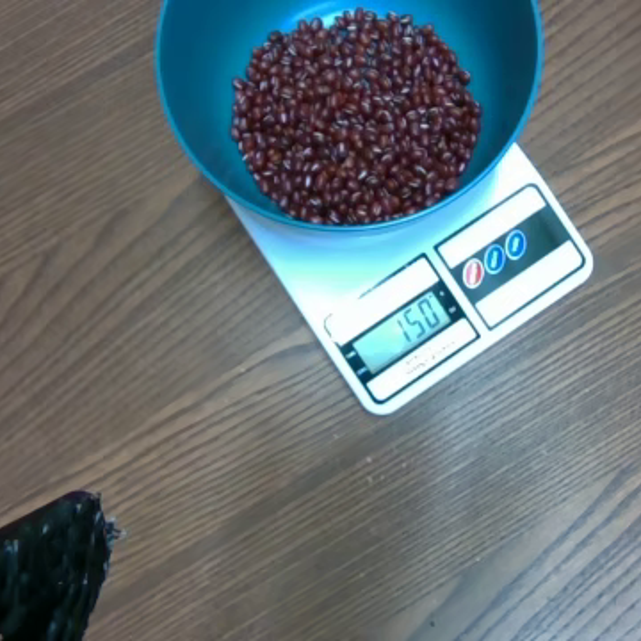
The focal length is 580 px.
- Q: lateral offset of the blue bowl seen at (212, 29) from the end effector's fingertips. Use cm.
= left: 8.6
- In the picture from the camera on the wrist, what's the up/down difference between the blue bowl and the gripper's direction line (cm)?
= up: 7.7
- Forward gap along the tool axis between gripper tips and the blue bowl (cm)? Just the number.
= 24.1
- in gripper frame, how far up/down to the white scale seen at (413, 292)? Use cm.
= down: 5.2
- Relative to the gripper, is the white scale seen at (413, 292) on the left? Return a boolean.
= False
